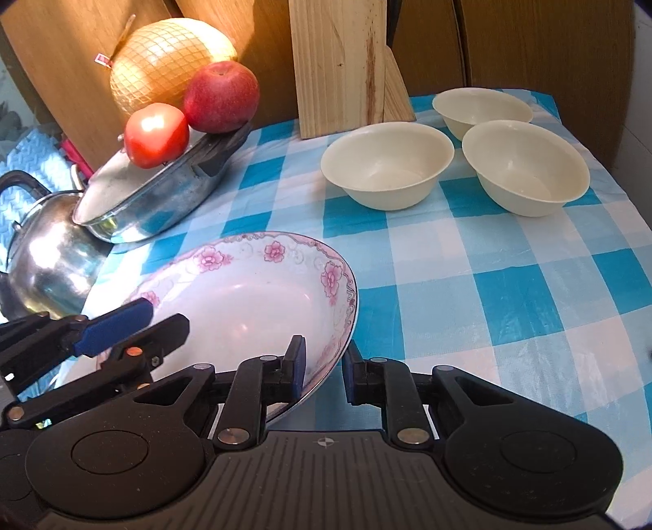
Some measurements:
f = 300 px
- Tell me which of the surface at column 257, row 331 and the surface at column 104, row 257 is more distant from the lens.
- It would be the surface at column 104, row 257.
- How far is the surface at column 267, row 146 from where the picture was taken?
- Close to 41 cm.
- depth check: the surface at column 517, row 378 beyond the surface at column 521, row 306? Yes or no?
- No
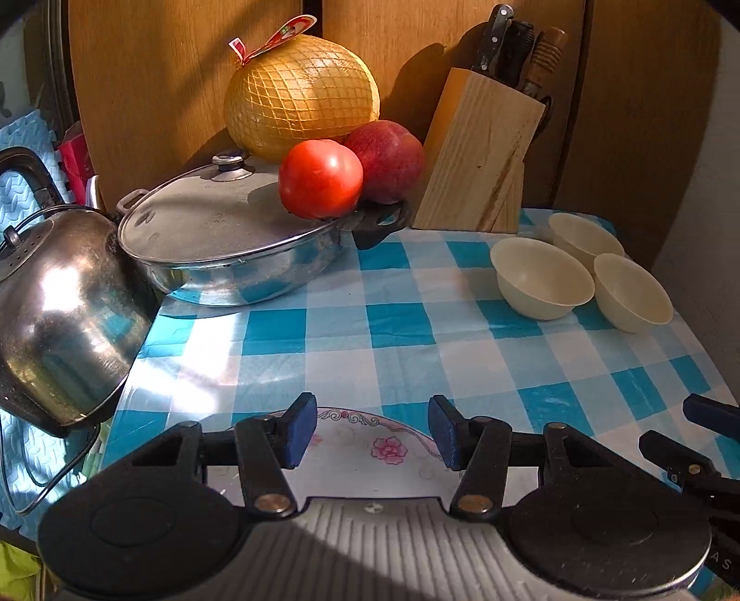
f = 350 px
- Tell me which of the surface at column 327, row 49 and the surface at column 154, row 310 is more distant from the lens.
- It would be the surface at column 154, row 310.
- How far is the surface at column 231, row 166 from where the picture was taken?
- Close to 30 cm.
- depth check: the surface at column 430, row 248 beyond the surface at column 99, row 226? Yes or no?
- Yes
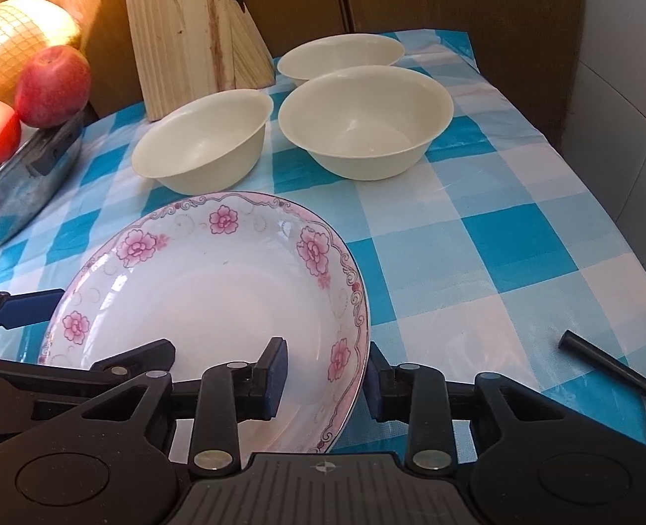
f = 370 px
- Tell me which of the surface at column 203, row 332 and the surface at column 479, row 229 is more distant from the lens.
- It would be the surface at column 479, row 229.
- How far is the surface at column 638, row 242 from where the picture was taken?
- Close to 41 cm.
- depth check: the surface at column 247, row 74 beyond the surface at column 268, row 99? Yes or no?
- Yes
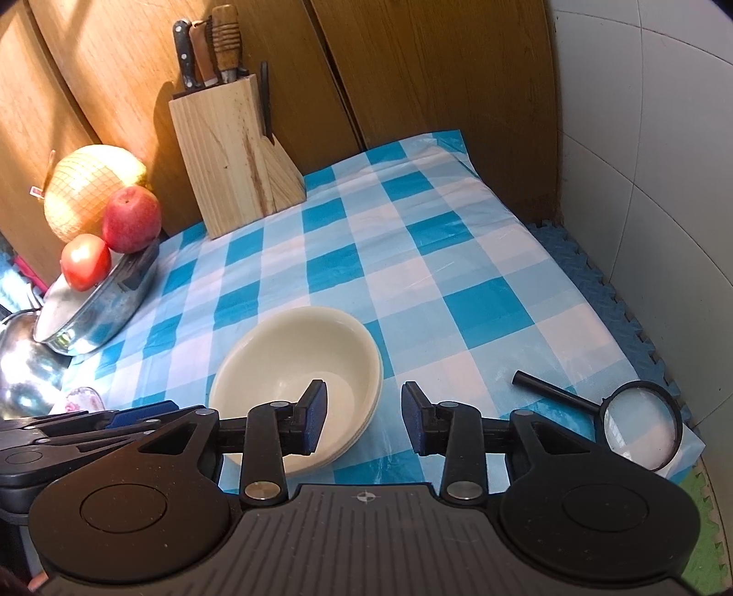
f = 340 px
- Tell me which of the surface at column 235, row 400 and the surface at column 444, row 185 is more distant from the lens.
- It would be the surface at column 444, row 185.
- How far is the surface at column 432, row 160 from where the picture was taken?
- Close to 44 cm.
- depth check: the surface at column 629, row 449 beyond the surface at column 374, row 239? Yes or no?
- No
